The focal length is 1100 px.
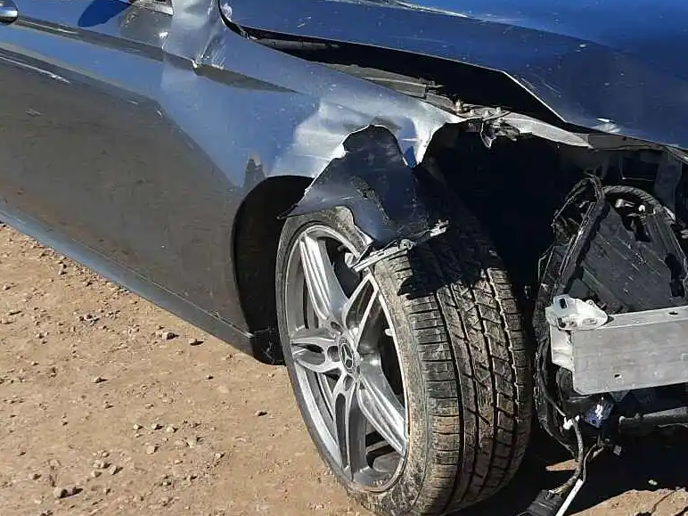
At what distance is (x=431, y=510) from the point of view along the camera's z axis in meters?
2.55

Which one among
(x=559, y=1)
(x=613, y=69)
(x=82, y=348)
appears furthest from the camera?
(x=82, y=348)

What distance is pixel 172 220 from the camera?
3100mm

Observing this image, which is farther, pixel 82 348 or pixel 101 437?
pixel 82 348

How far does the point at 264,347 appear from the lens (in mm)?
3061

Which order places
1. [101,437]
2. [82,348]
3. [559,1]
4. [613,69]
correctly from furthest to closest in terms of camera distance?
[82,348], [101,437], [559,1], [613,69]

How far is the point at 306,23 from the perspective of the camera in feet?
8.72

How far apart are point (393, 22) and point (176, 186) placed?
0.86 meters

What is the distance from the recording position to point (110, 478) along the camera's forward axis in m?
3.08

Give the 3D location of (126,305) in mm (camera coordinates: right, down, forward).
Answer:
(-804, 171, 4219)

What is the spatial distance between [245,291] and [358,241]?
0.63m

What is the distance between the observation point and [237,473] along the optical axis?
303 cm

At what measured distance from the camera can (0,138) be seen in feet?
13.1

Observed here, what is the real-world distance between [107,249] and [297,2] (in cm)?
116

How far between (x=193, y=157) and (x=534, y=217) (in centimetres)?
92

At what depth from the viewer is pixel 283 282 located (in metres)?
2.82

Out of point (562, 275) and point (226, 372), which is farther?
point (226, 372)

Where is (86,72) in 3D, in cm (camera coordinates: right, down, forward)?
(-76, -55, 331)

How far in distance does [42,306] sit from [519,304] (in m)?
2.34

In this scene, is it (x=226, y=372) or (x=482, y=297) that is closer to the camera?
(x=482, y=297)

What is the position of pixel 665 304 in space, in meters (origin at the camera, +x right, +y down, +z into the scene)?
(0.66, 0.10, 2.24)

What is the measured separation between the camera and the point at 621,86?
2.15 meters

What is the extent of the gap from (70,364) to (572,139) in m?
2.16
